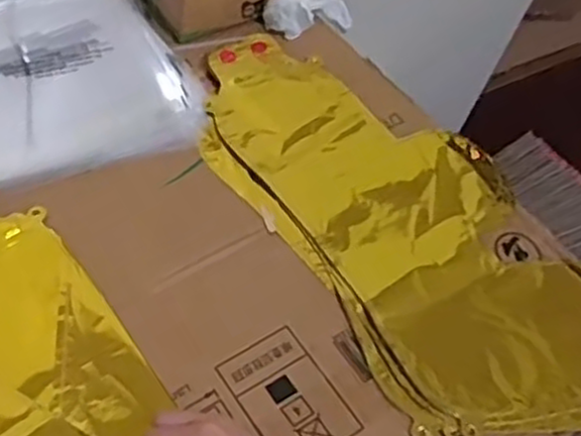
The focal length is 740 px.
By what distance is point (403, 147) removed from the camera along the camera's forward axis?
677 millimetres

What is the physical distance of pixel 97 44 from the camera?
0.682 metres

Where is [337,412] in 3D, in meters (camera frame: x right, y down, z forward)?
(0.032, 0.137, 0.532)

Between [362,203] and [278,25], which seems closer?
[362,203]

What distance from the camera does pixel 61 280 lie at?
532 millimetres

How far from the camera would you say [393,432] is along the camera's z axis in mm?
534

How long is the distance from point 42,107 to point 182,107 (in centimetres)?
12.5

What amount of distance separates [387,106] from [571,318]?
251 millimetres

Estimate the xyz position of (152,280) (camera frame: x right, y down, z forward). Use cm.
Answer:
(-10.4, 4.7, 55.1)

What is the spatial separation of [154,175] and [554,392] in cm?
34.7

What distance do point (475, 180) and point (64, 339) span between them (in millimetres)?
380

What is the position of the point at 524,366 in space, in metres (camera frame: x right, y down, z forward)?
(0.170, 0.110, 0.578)

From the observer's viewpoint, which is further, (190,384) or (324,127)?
(324,127)

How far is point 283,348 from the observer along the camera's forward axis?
550mm

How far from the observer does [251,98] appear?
0.671m

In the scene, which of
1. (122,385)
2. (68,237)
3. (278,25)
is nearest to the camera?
(122,385)

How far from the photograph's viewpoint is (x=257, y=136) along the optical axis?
0.652m

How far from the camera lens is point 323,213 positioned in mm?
619

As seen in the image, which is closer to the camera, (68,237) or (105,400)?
(105,400)

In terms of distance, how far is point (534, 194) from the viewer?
1067 mm

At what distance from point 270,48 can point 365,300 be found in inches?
10.88

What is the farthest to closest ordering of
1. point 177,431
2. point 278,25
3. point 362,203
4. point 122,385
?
point 278,25 → point 362,203 → point 122,385 → point 177,431

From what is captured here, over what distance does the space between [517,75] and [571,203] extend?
1.068 m
